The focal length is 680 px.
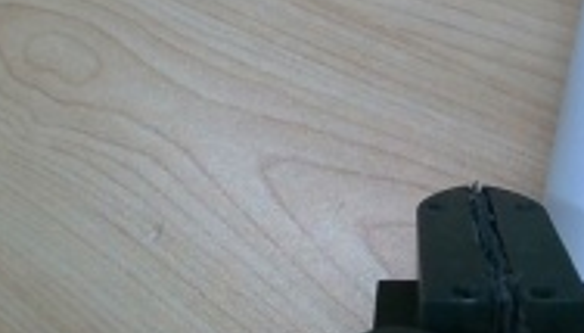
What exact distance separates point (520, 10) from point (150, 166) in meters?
0.092

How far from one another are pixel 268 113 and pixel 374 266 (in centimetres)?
4.5

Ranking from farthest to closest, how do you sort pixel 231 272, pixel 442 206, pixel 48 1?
pixel 48 1 → pixel 231 272 → pixel 442 206

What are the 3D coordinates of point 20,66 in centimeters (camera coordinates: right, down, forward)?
(-6.7, -2.5, 18.6)

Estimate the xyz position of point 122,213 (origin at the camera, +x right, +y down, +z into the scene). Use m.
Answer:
(-0.036, 0.010, 0.156)

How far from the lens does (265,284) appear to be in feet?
0.452

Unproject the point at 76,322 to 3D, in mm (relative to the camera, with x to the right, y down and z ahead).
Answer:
(-43, 32, 146)

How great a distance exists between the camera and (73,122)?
0.172 meters

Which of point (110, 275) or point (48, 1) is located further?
point (48, 1)

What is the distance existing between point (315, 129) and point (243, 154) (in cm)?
1.7

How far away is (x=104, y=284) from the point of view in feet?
0.487

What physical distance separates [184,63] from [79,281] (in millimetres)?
56

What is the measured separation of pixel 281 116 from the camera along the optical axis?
0.157 m

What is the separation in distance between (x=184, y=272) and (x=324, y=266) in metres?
0.029

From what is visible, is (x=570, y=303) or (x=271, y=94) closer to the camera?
(x=570, y=303)

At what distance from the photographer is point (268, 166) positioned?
0.151 m

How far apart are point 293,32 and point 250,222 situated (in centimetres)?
5.0

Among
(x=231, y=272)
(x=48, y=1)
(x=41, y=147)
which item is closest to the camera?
(x=231, y=272)

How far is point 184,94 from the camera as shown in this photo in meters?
0.167

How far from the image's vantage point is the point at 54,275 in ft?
0.502

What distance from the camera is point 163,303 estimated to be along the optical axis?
0.467ft

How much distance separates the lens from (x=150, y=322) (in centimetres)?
14.1
